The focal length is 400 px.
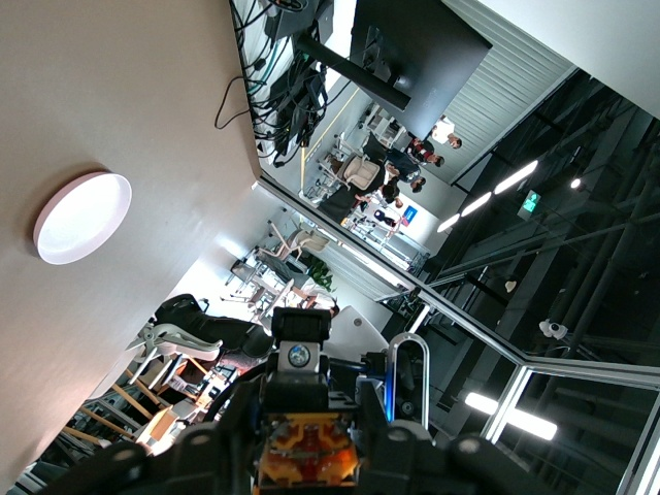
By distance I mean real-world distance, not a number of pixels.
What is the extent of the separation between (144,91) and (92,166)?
0.15 metres

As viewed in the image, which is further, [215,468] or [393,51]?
[393,51]

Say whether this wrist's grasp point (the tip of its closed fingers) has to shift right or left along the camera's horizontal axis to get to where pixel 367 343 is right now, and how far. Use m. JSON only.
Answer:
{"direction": "right", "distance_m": 0.035}

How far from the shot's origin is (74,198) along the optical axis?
0.65 m

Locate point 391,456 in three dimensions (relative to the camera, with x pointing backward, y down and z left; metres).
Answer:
(-0.106, 0.054, -0.015)

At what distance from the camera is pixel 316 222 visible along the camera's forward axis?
4.708 ft

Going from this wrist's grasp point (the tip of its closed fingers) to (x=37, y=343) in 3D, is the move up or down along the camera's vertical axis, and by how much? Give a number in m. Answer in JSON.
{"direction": "down", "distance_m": 0.130}

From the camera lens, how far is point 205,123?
35.07 inches

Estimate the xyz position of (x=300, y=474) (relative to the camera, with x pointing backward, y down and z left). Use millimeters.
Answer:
(-126, 71, 10)

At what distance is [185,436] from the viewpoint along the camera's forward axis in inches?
4.52

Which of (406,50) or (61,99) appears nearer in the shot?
(61,99)

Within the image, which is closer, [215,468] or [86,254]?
[215,468]

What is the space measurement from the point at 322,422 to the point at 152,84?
0.68 metres

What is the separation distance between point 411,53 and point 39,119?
77.8 centimetres

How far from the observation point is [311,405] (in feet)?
0.47

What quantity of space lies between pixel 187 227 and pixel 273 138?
0.39m

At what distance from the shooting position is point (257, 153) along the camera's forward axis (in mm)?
1308

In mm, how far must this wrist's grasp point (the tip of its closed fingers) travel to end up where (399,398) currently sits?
104

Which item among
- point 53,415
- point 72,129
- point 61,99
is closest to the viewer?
point 61,99

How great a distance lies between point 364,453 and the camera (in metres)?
0.13

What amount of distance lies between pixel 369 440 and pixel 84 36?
0.58 metres

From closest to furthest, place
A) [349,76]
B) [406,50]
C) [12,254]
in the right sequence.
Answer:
[12,254], [406,50], [349,76]

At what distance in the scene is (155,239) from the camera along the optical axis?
1.02 m

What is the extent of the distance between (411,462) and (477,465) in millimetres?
16

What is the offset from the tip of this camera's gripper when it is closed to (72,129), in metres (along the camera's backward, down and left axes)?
(-0.397, -0.236, 0.359)

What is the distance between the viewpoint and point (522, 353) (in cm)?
133.6

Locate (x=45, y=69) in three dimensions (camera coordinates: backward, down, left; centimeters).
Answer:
(-47.2, -21.7, 34.2)
